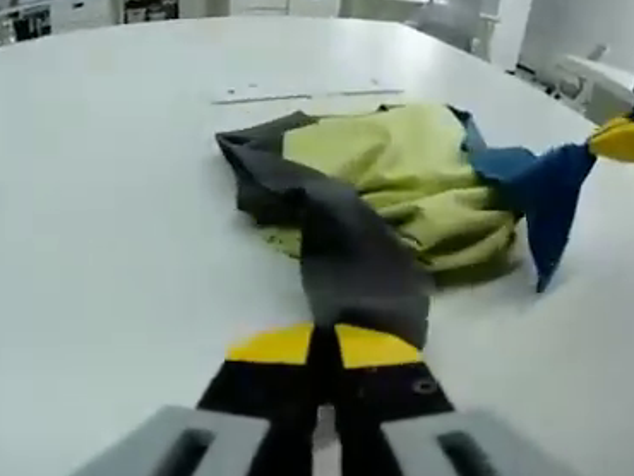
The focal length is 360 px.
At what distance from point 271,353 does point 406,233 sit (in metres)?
0.157

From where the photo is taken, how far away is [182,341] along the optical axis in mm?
189

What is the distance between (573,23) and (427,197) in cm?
478.5

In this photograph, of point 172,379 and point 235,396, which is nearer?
point 235,396

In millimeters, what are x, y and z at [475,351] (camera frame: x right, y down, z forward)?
(96, 73, 201)

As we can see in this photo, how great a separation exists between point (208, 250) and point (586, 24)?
4.855m

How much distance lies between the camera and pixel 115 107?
0.383 meters

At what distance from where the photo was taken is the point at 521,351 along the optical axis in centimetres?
20.0

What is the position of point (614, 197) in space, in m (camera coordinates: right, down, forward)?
(0.394, -0.033, 0.359)

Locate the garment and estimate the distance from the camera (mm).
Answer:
(401,184), 254 mm

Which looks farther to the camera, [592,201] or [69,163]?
[592,201]

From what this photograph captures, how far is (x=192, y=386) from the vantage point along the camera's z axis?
0.171 m

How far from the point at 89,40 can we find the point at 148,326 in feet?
2.580

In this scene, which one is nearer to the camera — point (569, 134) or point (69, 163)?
point (69, 163)

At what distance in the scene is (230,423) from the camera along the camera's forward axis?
0.226 feet

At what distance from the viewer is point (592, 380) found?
179 millimetres

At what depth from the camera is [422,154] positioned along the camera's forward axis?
0.867 feet

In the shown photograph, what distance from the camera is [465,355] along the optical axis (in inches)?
7.84
